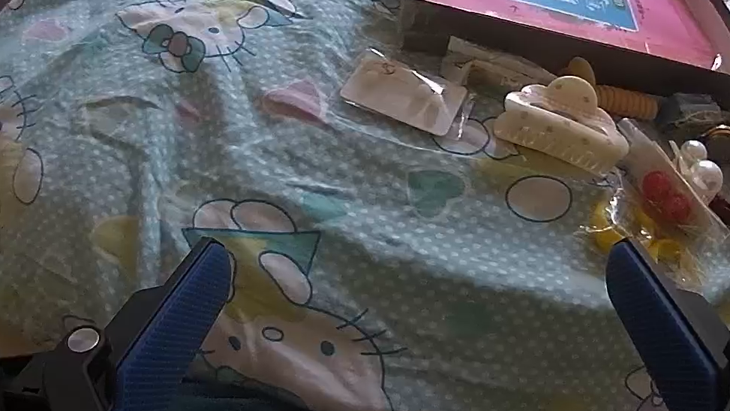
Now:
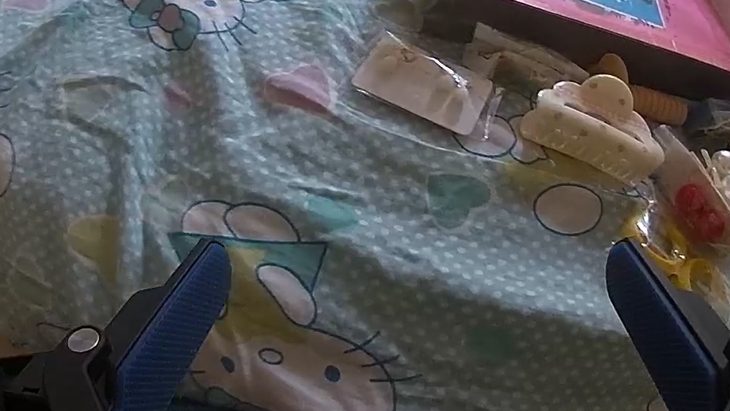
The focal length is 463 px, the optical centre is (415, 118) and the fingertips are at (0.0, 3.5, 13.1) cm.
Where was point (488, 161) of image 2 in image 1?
[462, 158]
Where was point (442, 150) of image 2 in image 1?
[420, 149]
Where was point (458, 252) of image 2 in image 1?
[436, 238]
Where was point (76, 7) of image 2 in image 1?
[93, 37]
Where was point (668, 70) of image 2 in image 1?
[639, 70]
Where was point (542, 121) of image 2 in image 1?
[511, 120]
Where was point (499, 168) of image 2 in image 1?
[472, 164]
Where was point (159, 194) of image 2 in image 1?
[173, 196]
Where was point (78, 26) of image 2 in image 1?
[96, 53]
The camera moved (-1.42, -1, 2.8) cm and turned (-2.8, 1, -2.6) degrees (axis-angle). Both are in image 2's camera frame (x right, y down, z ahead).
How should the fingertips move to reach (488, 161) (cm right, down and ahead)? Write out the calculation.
Same point in image 1: (462, 158)
Lens distortion: small
Without the rotation = (462, 158) rotated by (2.8, -1, 2.6) degrees = (452, 137)
Disparity in x = 452 - 488 = -36 px
Pixels from centre = 452 - 415 = 37 px
Depth = (focal length * move right - pixels from centre * move ahead) / disparity = (463 * (-1.42) - 37 * 2.8) / (-36) = (-657.46 - 103.6) / (-36) = -761.06 / (-36) = 21.1 cm
Right of the camera = (x - centre x) * depth / focal length = (488 - 415) * 21.1 / 463 = 3.3 cm
Down from the camera = (y - centre y) * depth / focal length = (161 - 118) * 21.1 / 463 = 2.0 cm
Offset = (right, down, depth) - fingertips = (3.3, 2.0, 21.1) - (0.0, 3.5, 13.1) = (3.3, -1.5, 8.0) cm
Between the fingers? no
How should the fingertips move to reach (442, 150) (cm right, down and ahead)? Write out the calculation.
Same point in image 1: (420, 149)
Lens distortion: small
Without the rotation = (420, 149) rotated by (2.8, -1, 2.6) degrees = (411, 126)
Disparity in x = 411 - 442 = -31 px
Pixels from centre = 411 - 415 = -4 px
Depth = (focal length * move right - pixels from centre * move ahead) / disparity = (463 * (-1.42) - (-4) * 2.8) / (-31) = (-657.46 - (-11.2)) / (-31) = -646.26 / (-31) = 20.8 cm
Right of the camera = (x - centre x) * depth / focal length = (442 - 415) * 20.8 / 463 = 1.2 cm
Down from the camera = (y - centre y) * depth / focal length = (150 - 118) * 20.8 / 463 = 1.4 cm
Offset = (right, down, depth) - fingertips = (1.2, 1.4, 20.8) - (0.0, 3.5, 13.1) = (1.2, -2.1, 7.7) cm
Between the fingers? no
